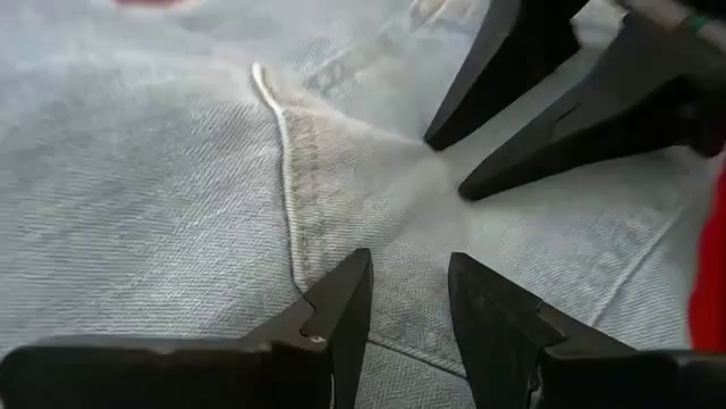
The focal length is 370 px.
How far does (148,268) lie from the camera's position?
0.370ft

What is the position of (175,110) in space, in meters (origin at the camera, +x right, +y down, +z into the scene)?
(-0.070, -0.036, 0.134)

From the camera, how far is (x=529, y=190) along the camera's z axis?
148 mm

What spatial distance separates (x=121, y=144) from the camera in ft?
0.420

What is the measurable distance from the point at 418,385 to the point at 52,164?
0.139 meters

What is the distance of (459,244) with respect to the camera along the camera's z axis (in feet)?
0.438

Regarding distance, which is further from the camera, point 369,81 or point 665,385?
point 369,81

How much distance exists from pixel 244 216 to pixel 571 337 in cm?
9.9

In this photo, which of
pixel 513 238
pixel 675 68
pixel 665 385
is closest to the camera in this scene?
pixel 665 385

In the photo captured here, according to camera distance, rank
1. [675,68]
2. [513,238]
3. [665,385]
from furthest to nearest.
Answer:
[513,238], [675,68], [665,385]

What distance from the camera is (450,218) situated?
0.139m

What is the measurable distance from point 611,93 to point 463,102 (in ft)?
0.171

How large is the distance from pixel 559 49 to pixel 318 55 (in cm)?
10.4

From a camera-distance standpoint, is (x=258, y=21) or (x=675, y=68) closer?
(x=675, y=68)

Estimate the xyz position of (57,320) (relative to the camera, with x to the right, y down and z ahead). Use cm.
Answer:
(-8.8, 3.2, 10.3)

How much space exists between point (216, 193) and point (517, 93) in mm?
128

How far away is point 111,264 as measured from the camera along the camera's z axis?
0.367 ft

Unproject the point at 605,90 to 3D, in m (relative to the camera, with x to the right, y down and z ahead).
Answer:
(0.072, -0.036, 0.110)

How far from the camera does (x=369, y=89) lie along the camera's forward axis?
165 mm

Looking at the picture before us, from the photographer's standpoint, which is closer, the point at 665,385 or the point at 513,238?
the point at 665,385

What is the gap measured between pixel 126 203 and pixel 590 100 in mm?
152

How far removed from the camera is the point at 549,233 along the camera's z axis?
0.139 m

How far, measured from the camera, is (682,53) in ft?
0.321
